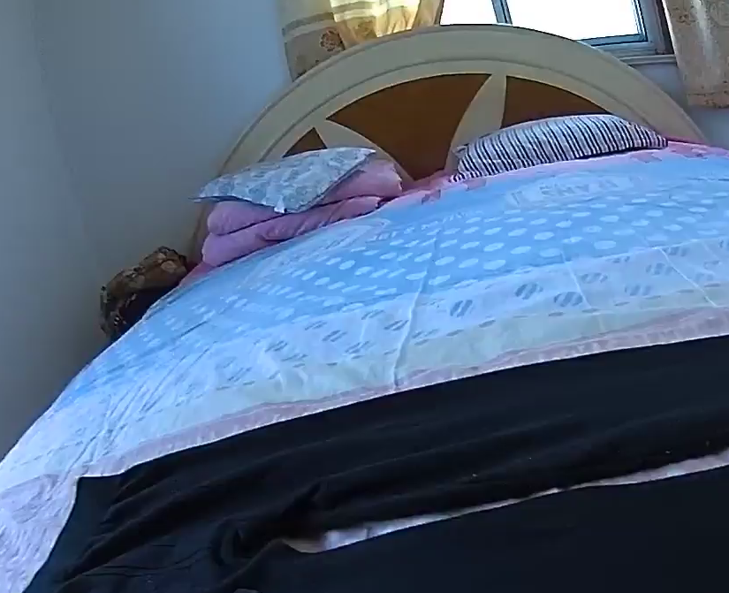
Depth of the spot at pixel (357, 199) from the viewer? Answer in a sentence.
Seen from the camera, the spot at pixel (357, 199) lies at a depth of 1444 mm.
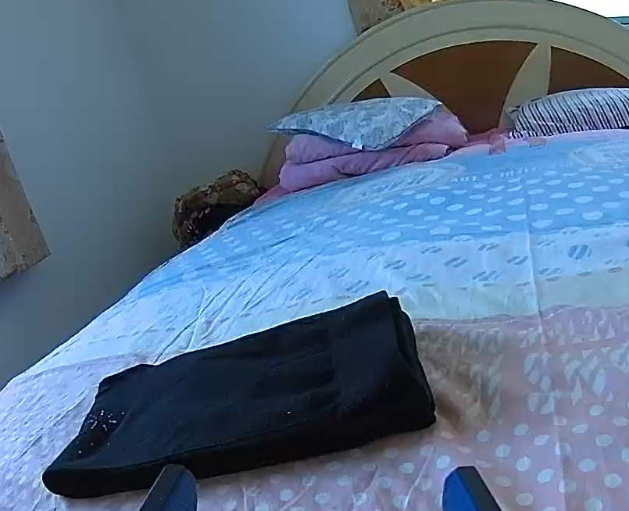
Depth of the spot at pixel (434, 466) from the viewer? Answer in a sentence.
Seen from the camera, the spot at pixel (434, 466) lies at a depth of 256 mm.
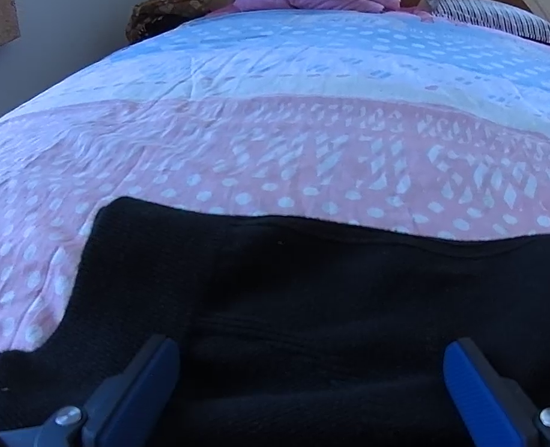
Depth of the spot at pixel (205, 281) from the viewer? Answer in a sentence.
Seen from the camera, the spot at pixel (205, 281) lies at a depth of 122 mm.
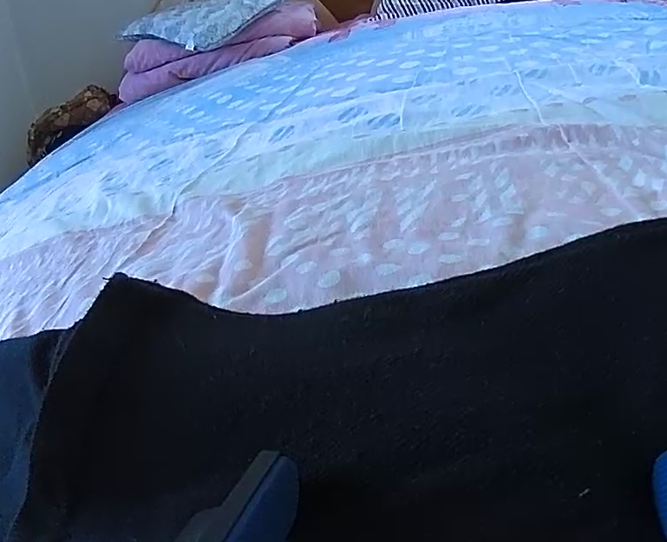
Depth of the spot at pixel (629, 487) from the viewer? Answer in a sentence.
Seen from the camera, the spot at pixel (629, 487) lies at a depth of 91 mm.
